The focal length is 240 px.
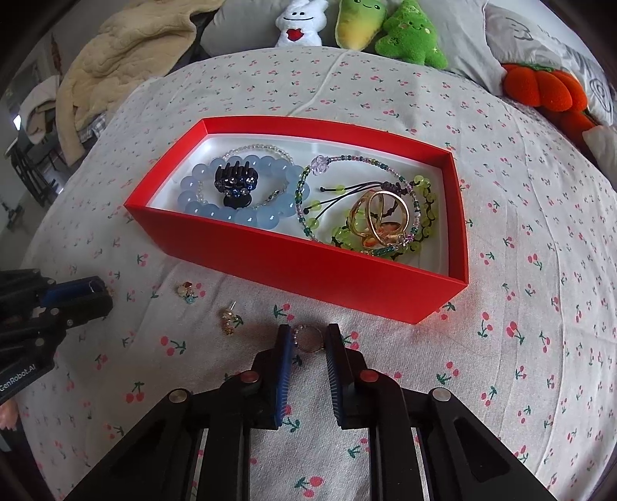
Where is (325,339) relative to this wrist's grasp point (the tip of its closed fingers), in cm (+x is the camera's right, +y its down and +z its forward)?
(0.7, -0.2, -1.5)

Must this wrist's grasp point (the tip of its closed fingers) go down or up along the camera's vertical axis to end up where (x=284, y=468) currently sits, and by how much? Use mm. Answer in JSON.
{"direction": "down", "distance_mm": 60}

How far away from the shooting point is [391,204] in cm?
11.2

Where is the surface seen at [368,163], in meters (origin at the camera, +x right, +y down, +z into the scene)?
(0.033, -0.059, 0.120)

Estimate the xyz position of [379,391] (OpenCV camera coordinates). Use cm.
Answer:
(2.3, 3.9, 6.8)

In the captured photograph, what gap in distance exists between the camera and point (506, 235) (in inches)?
5.61

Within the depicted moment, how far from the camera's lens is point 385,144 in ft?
0.412

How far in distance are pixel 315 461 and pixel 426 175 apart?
16.7cm

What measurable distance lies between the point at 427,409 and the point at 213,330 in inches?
4.49

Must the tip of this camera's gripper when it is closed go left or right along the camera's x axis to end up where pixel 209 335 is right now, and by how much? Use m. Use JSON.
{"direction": "left", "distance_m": 0.059}

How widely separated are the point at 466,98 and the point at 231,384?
40.9 cm

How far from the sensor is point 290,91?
254 millimetres

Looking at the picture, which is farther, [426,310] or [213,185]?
[213,185]

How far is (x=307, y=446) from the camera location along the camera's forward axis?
0.306ft

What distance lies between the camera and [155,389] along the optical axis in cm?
10.6

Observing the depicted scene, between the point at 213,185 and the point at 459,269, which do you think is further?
the point at 213,185

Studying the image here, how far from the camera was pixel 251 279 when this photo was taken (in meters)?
0.136

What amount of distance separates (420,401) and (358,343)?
55 millimetres

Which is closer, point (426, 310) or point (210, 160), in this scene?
point (426, 310)

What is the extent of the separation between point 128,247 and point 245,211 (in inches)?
4.73

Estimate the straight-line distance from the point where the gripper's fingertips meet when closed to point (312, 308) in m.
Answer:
0.016

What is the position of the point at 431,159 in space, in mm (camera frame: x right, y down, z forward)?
(75, -69, 121)

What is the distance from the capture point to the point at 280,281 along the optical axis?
123mm

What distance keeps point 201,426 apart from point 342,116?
260mm

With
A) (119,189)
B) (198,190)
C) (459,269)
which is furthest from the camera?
(119,189)

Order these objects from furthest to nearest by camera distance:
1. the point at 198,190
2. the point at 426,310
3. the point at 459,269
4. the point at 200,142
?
1. the point at 200,142
2. the point at 198,190
3. the point at 426,310
4. the point at 459,269

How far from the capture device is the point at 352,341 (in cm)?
12.0
